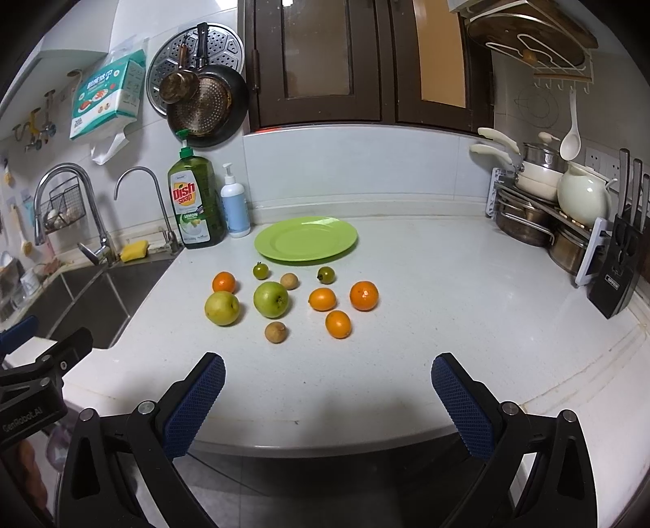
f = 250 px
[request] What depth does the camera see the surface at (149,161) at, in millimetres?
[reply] 523 mm
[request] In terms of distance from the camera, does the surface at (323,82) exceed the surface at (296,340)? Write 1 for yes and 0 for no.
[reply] 1
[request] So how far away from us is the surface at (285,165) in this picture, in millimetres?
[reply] 589 mm
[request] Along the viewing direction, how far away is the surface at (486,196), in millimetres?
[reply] 658 mm
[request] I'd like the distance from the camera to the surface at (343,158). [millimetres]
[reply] 590 mm
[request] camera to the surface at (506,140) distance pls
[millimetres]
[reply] 467 mm
